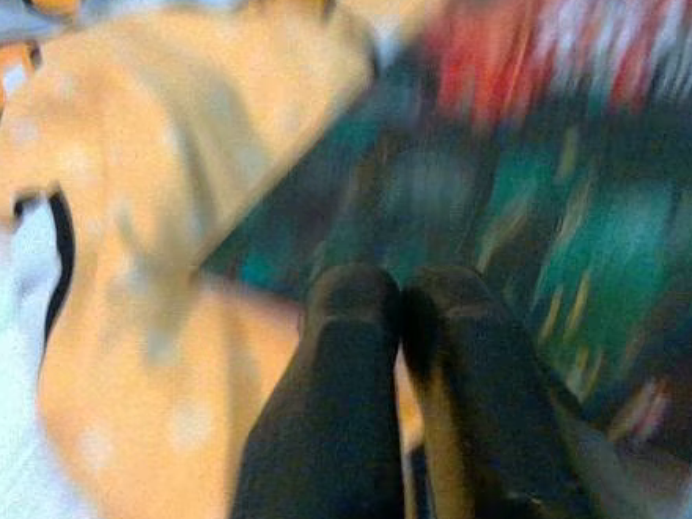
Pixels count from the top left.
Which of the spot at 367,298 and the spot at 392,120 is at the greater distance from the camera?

the spot at 392,120

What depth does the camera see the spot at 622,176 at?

about 15 centimetres

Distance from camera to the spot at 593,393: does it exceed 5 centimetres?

yes

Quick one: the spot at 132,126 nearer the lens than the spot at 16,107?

yes

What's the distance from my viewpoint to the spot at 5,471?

about 19 centimetres

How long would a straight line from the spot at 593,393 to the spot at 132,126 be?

about 17 centimetres

